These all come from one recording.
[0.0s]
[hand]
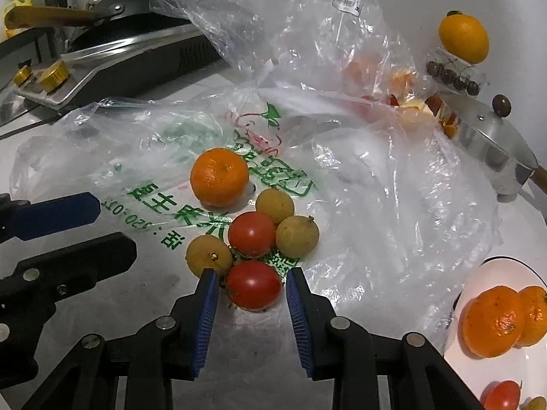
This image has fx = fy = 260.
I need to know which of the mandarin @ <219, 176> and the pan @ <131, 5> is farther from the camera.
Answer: The pan.
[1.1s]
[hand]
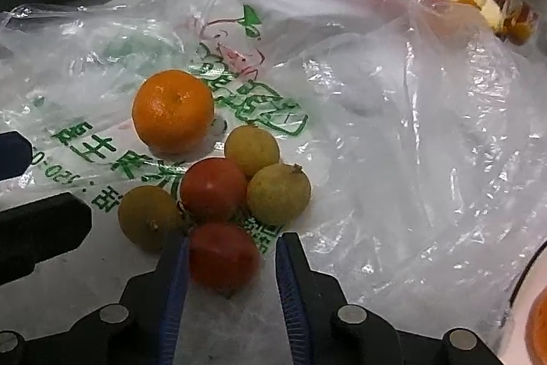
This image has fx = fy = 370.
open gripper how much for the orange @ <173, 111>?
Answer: 3.9cm.
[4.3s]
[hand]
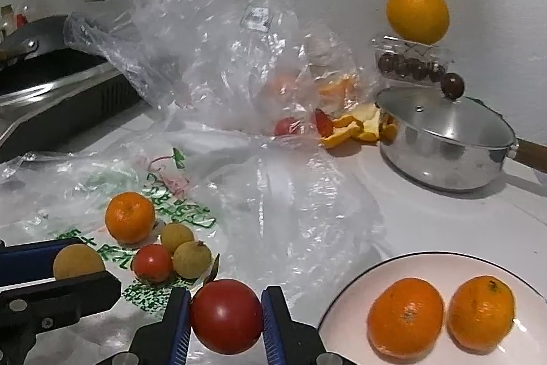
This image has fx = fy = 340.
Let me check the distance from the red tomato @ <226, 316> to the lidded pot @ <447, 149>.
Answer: 27.3cm.
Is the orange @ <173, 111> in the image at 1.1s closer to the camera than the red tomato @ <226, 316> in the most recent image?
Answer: No.
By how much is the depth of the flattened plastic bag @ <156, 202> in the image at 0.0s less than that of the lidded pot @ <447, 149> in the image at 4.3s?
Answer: 8.2cm.
